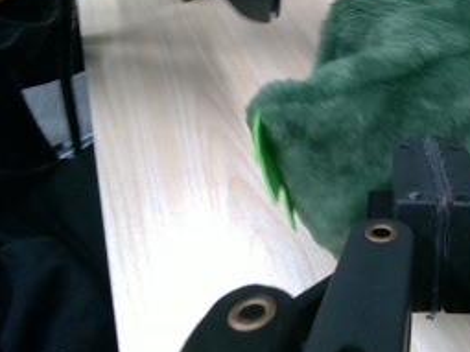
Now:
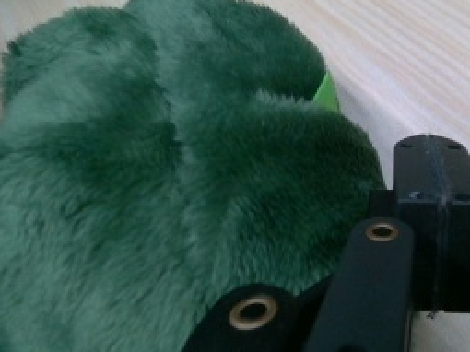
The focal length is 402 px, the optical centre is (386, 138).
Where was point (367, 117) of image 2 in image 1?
out of view
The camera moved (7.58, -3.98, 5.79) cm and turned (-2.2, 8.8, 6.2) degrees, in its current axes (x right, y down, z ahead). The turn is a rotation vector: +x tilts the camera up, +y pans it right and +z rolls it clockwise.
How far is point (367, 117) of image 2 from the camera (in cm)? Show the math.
Match in image 1: out of view, so can't triangulate
Depth ~ 17.8 cm
